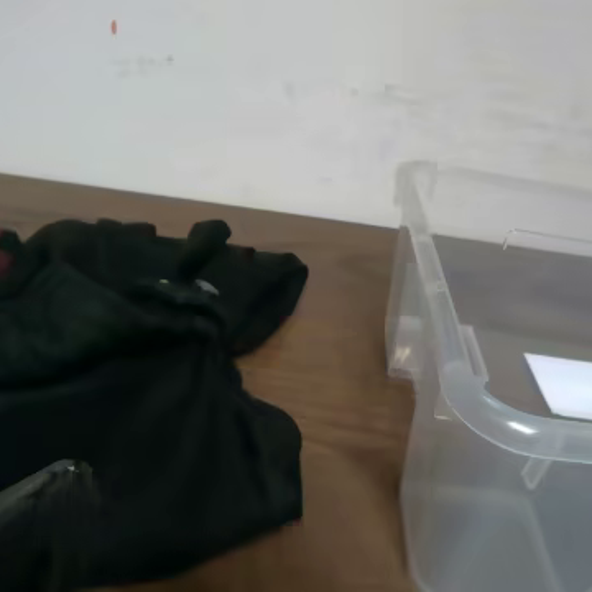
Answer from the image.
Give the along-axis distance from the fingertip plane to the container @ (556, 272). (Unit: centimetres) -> 32.5 cm.
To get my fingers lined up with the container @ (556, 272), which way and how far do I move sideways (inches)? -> Right: 7.0 in.
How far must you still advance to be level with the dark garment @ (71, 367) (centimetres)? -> 15.3 cm.
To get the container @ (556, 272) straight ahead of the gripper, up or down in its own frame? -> Down.
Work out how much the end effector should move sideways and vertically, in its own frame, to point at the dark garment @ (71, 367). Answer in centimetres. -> Left: 13.2 cm, down: 7.7 cm.
